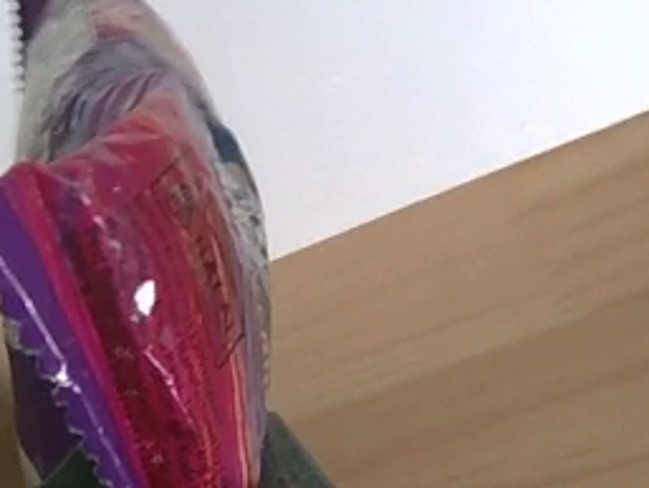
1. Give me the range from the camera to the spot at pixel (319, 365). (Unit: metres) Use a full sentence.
The camera is separated from the spot at pixel (319, 365) by 0.261 m.
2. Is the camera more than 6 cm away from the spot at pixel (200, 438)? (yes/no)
Yes
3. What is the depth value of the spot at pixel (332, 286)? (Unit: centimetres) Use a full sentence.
Along the camera's viewing axis, the spot at pixel (332, 286) is 28.1 cm out.
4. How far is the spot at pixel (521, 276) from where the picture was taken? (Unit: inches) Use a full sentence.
In camera coordinates, the spot at pixel (521, 276) has a depth of 10.3 in.
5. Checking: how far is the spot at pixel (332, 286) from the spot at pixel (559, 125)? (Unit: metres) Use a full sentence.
The spot at pixel (332, 286) and the spot at pixel (559, 125) sit about 0.321 m from each other.
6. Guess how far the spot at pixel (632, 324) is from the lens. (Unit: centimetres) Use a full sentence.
The spot at pixel (632, 324) appears at a camera distance of 23.9 cm.
